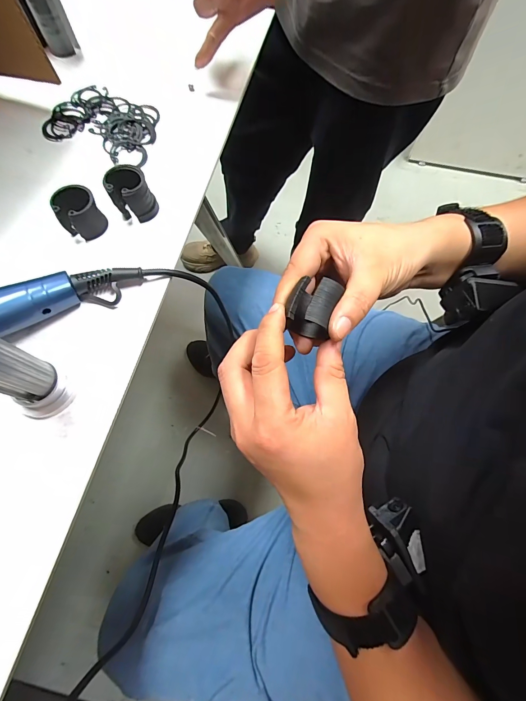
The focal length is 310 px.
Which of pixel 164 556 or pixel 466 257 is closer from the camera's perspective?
pixel 466 257

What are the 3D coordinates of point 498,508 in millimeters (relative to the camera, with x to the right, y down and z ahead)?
(149, 100, 198)

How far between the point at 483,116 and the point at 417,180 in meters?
0.260

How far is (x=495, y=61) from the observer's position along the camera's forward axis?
0.937m

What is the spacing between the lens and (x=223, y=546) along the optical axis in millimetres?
420

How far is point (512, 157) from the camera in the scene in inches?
48.57

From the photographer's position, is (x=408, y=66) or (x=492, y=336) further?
(x=408, y=66)

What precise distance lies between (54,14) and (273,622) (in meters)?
0.722

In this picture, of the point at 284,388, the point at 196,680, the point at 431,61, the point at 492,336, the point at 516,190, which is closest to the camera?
the point at 284,388

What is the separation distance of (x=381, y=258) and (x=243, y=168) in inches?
25.54

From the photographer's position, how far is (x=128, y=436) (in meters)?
0.880

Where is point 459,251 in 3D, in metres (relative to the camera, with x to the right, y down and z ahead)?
(0.164, -0.082, 0.262)

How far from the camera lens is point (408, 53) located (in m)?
0.370

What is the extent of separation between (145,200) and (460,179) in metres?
1.498

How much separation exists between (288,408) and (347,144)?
533mm

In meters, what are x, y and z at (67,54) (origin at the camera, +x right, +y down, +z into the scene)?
(-0.244, -0.370, 0.394)

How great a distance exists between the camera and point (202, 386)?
3.312 ft

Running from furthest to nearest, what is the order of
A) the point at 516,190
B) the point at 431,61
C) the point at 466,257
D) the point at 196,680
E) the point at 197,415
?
the point at 516,190
the point at 197,415
the point at 431,61
the point at 196,680
the point at 466,257

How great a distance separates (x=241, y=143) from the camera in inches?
26.46

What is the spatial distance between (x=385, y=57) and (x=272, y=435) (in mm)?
463

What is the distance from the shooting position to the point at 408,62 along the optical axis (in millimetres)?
378

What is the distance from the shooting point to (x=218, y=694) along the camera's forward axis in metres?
0.332
